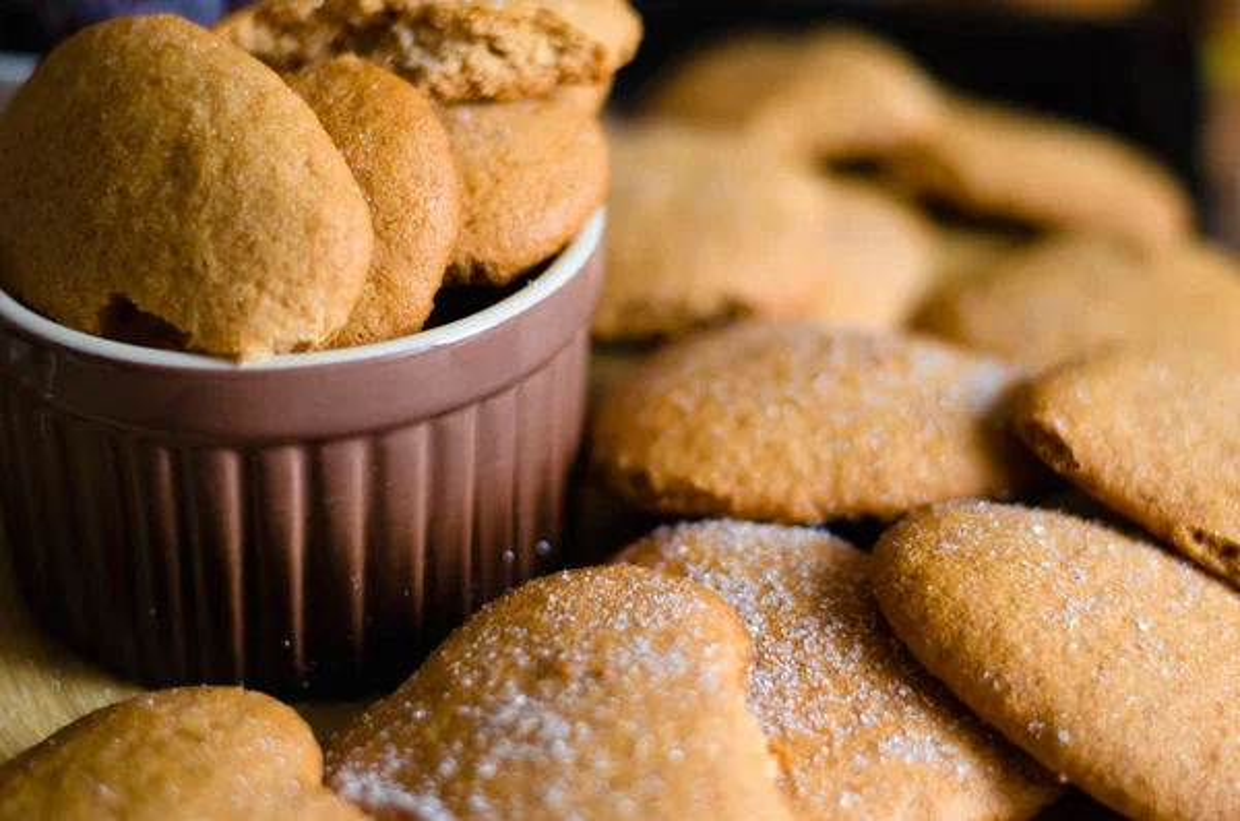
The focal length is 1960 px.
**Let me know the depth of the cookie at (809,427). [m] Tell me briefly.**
The camera sees the cookie at (809,427) at a depth of 0.286 meters.

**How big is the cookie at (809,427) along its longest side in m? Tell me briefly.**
Based on the photo, the length of the cookie at (809,427) is estimated at 0.060 meters.

